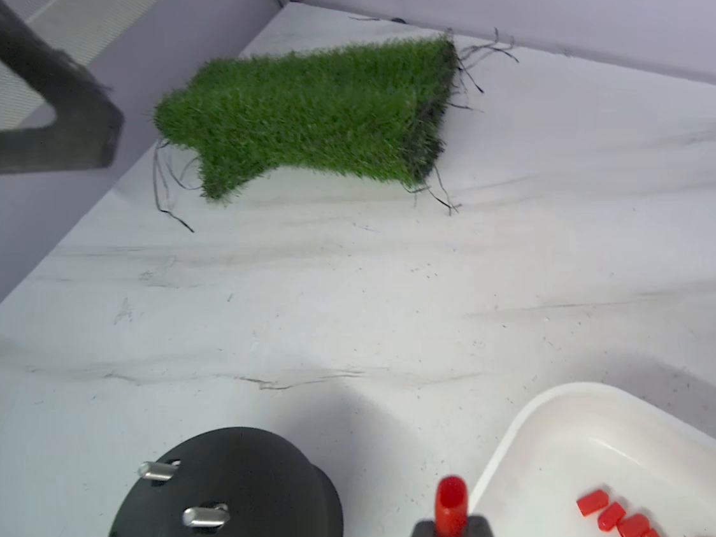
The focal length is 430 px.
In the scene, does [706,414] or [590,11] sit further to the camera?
[590,11]

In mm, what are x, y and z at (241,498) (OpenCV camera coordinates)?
(-60, 115, 240)

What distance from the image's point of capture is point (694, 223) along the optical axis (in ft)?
0.999

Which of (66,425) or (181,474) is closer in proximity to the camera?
(181,474)

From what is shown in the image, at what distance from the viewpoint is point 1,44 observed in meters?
0.132

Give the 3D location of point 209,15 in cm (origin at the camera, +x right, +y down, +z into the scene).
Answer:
(-20.1, -33.6, 69.7)

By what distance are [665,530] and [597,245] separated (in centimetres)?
20.2

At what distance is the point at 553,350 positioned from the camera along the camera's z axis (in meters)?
0.305

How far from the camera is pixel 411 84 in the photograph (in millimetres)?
475

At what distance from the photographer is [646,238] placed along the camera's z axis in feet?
1.037

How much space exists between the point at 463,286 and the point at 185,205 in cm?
36.2

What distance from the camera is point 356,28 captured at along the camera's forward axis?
0.627m

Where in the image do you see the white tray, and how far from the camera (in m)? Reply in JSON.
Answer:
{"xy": [511, 440], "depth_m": 0.227}

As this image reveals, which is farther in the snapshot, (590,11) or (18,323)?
(18,323)

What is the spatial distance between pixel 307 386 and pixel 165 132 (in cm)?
34.6

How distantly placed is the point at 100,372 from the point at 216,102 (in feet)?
0.933

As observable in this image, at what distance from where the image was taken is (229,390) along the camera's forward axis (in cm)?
40.7

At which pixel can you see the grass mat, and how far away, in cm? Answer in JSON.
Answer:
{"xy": [305, 109], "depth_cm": 45.9}

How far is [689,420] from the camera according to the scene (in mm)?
244
